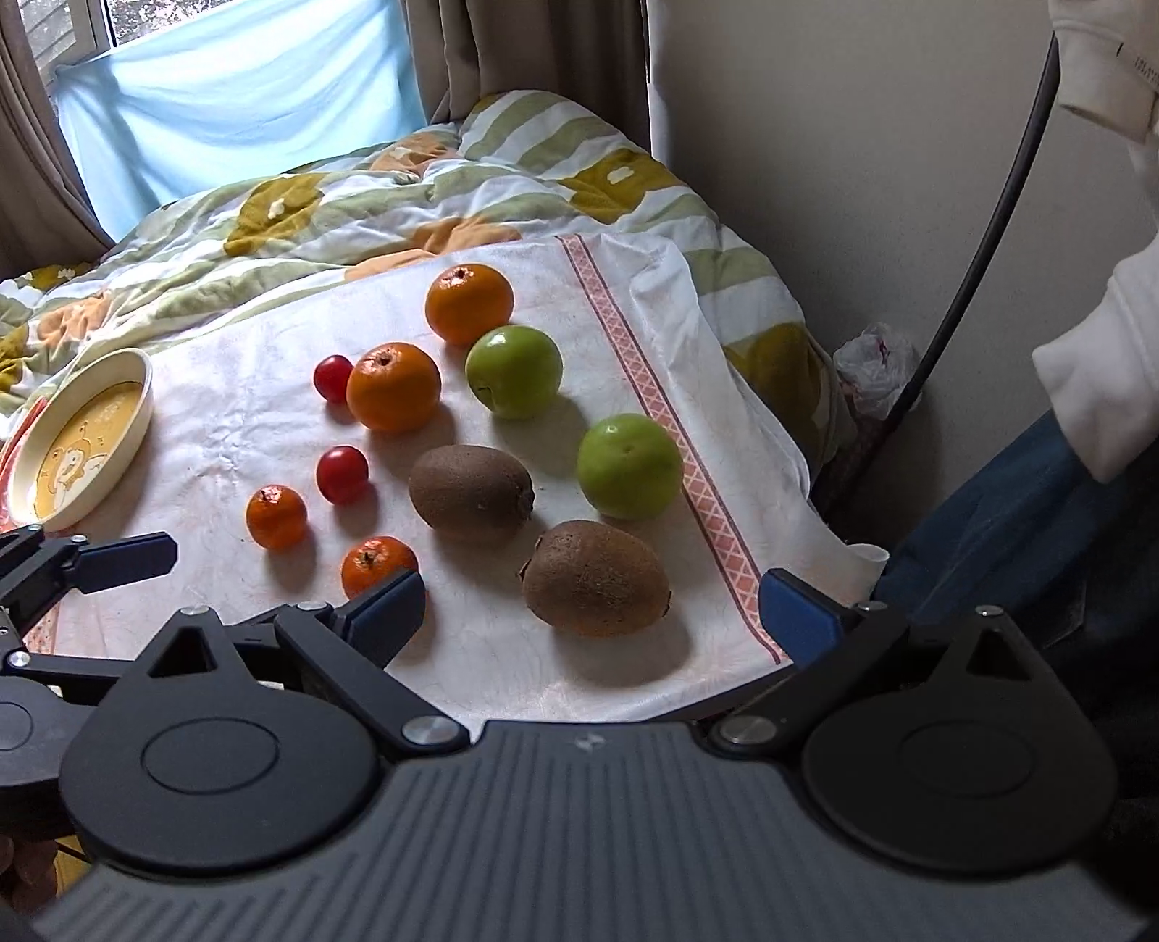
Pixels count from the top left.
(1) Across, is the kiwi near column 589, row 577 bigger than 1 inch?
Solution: yep
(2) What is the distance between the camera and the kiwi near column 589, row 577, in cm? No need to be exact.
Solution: It's about 22 centimeters away.
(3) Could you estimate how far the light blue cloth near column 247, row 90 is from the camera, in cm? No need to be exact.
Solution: I'd say 107 centimeters.
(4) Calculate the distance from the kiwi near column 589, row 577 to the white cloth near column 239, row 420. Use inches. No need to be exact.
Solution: It comes to 12 inches.
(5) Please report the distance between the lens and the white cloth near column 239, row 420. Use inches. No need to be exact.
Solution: Around 13 inches.
